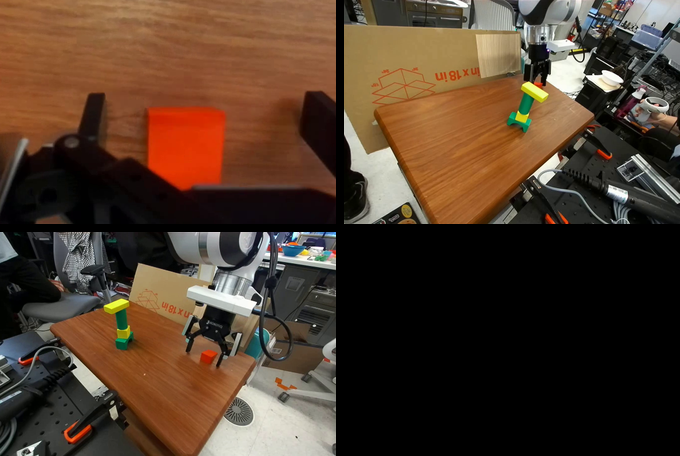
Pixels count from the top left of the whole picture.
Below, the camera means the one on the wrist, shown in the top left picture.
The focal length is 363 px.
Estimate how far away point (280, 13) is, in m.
0.178
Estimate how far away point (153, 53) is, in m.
0.176
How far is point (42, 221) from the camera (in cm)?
17.0
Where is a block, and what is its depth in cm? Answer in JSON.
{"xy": [186, 149], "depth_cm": 15.4}
